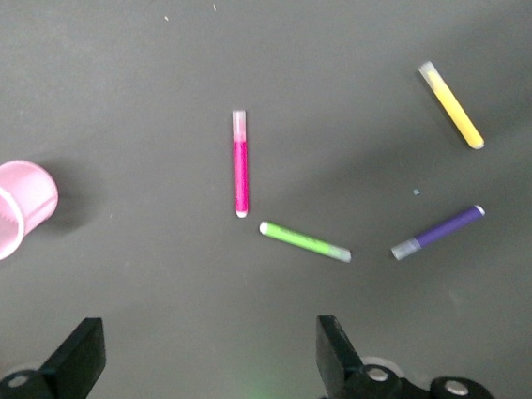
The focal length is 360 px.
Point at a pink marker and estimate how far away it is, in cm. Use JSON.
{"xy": [238, 115], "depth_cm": 43.7}
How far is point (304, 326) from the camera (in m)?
0.541
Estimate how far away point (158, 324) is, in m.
0.523
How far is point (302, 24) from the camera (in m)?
0.413
